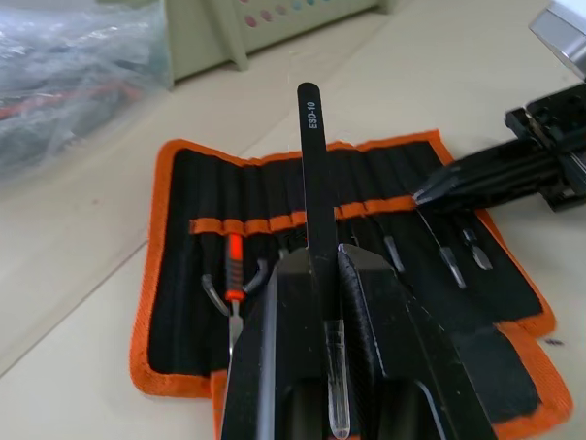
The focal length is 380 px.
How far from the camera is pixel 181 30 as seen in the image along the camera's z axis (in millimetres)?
319

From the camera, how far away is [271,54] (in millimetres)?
392

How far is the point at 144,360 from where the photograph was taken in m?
0.169

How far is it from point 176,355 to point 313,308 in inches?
5.10

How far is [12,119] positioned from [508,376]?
0.333m

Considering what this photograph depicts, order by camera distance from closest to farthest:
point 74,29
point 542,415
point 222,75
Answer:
1. point 542,415
2. point 74,29
3. point 222,75

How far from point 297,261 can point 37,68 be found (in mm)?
291

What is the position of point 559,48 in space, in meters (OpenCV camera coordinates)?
(0.119, -0.076, 0.169)

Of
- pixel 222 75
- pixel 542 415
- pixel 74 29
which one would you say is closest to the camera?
pixel 542 415

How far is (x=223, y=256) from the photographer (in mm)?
212

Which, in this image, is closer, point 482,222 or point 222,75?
point 482,222

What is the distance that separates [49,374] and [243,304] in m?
0.094

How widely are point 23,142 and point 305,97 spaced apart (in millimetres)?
240

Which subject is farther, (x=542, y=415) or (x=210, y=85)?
(x=210, y=85)

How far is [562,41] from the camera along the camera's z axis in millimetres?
168

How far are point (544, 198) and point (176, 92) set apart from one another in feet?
0.985

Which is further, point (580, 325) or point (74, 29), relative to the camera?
point (74, 29)

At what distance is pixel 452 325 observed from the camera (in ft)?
0.595

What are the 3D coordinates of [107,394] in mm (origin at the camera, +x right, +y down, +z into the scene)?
(-82, 77, 166)

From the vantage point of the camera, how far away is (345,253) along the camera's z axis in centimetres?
9.1

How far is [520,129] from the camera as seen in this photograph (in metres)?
0.218

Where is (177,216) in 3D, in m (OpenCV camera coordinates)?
(-0.068, -0.002, 0.224)

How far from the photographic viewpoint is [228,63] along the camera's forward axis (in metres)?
0.374
